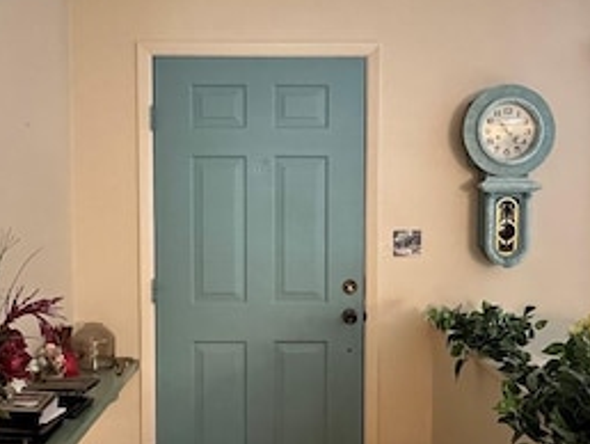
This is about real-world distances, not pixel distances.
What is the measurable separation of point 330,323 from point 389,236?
450 millimetres

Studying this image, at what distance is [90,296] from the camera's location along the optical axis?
244 centimetres

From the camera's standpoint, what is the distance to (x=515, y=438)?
148cm

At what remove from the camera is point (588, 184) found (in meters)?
2.51

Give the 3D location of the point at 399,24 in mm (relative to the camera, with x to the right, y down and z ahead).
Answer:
(434, -829, 2431)

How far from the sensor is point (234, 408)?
97.0 inches

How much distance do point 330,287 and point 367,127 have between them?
695 millimetres

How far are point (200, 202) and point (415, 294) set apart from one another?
100 cm

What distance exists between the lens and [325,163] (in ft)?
7.97

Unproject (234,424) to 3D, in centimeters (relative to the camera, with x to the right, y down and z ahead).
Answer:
(-26, 87, 247)

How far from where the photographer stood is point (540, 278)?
2.50 meters

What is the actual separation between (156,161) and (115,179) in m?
0.19

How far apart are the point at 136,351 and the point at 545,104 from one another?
2015 millimetres

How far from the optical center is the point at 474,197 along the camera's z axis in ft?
8.09

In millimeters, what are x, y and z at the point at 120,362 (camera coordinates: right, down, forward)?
(-713, 573, 2323)

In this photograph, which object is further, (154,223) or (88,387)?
(154,223)

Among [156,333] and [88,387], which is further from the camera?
[156,333]

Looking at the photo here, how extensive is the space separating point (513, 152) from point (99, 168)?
1738mm

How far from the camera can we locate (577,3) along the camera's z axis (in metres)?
2.46

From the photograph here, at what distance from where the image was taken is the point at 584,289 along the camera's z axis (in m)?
2.52

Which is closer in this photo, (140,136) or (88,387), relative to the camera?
(88,387)
